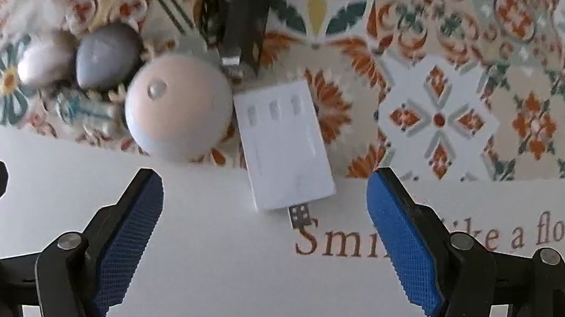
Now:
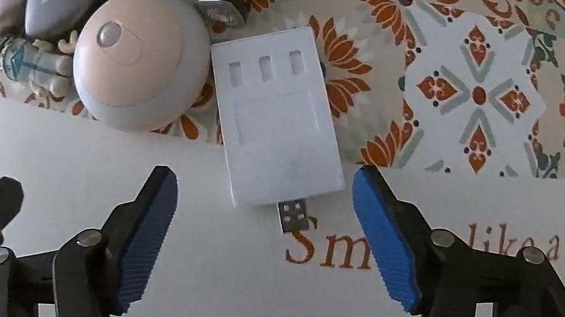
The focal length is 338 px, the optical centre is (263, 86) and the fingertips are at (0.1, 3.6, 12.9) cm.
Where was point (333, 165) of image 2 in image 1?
[326, 178]
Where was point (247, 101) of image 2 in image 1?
[261, 135]
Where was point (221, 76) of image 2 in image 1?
[241, 118]
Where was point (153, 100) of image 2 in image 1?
[192, 137]
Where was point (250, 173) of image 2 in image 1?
[266, 187]
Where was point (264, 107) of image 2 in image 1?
[274, 139]
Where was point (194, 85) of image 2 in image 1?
[221, 125]
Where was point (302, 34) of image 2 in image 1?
[300, 84]
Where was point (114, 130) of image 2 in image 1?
[157, 161]
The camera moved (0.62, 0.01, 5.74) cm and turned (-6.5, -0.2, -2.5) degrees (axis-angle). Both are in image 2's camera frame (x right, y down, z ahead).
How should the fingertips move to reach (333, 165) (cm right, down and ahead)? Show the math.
In image 1: (326, 178)
Lens distortion: too large to triangulate
Estimated depth ≈ 13.6 cm
Right of the camera = (x - centre x) * depth / focal length = (333 - 263) * 13.6 / 338 = 2.8 cm
Down from the camera = (y - centre y) * depth / focal length = (165 - 86) * 13.6 / 338 = 3.2 cm
From the fingertips = (right, down, depth) - fingertips = (2.8, 3.2, 13.6) - (0.1, 3.6, 12.9) = (2.7, -0.4, 0.7) cm
Would the fingertips close on that exact spot? maybe
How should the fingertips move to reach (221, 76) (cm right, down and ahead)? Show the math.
In image 1: (241, 118)
Lens distortion: small
With the camera's turn undone = (241, 118) rotated by (6.5, 0.2, 2.5) degrees = (242, 79)
Disparity in x = 242 - 221 = 21 px
Pixels from centre = 242 - 263 = -21 px
Depth = (focal length * move right - pixels from centre * move ahead) / disparity = (338 * 0.62 - (-21) * 5.74) / 21 = (209.56 - (-120.54)) / 21 = 330.1 / 21 = 15.7 cm
Right of the camera = (x - centre x) * depth / focal length = (221 - 263) * 15.7 / 338 = -2.0 cm
Down from the camera = (y - centre y) * depth / focal length = (76 - 86) * 15.7 / 338 = -0.5 cm
From the fingertips = (right, down, depth) - fingertips = (-2.0, -0.5, 15.7) - (0.1, 3.6, 12.9) = (-2.1, -4.1, 2.8) cm
Would the fingertips close on that exact spot? no
